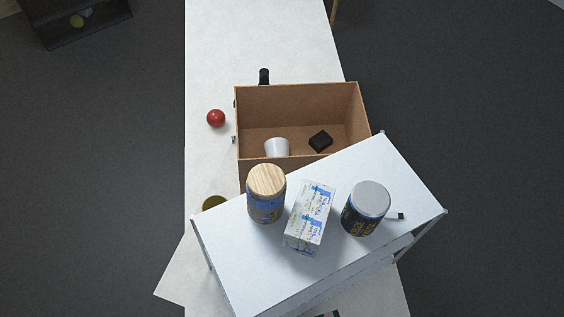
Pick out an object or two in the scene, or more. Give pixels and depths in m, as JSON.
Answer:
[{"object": "jar", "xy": [265, 193], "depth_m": 0.675}, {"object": "box", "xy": [320, 141], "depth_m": 1.301}, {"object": "can", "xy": [365, 208], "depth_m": 0.691}]

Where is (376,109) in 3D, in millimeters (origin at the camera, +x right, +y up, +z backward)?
(570, 295, -2355)

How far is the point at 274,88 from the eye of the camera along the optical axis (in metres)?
1.186

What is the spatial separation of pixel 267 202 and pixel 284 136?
0.676 metres

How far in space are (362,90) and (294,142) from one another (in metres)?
1.245

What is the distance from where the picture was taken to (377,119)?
2.316 meters

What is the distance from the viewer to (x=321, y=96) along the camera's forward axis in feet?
4.075

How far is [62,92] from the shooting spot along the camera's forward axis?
2.296m

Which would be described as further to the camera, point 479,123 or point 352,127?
point 479,123

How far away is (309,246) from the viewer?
2.306 feet

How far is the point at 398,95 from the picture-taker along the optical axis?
2.425 m

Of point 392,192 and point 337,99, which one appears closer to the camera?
point 392,192

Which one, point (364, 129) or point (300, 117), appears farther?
point (300, 117)

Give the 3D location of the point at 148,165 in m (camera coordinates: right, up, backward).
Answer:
(-0.710, -0.039, -2.074)

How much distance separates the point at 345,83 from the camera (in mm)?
1201

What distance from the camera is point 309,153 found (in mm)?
1314

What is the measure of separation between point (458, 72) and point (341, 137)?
63.49 inches

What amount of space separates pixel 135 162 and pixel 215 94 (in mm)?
885
